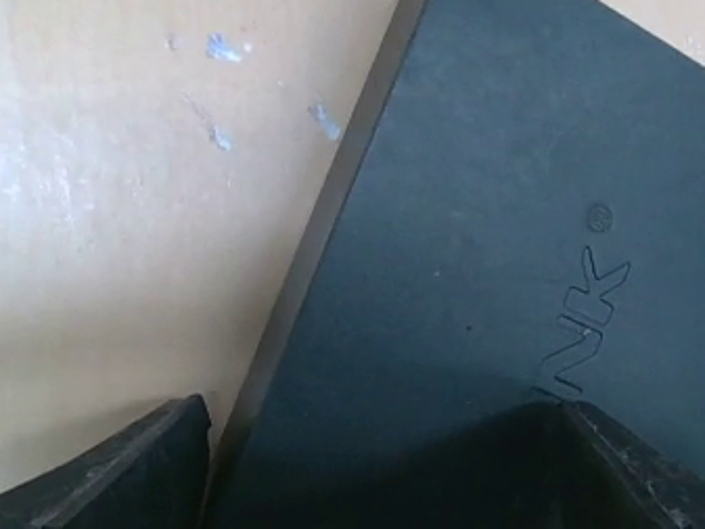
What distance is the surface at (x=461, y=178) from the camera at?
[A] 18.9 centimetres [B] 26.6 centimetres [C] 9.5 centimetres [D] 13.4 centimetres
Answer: D
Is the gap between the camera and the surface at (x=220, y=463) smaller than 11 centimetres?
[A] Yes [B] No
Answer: B
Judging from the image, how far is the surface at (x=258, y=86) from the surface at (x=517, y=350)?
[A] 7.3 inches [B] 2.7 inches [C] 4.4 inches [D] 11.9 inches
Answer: B
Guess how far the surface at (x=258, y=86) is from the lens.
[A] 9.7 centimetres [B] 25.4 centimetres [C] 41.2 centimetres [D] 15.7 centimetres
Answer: D
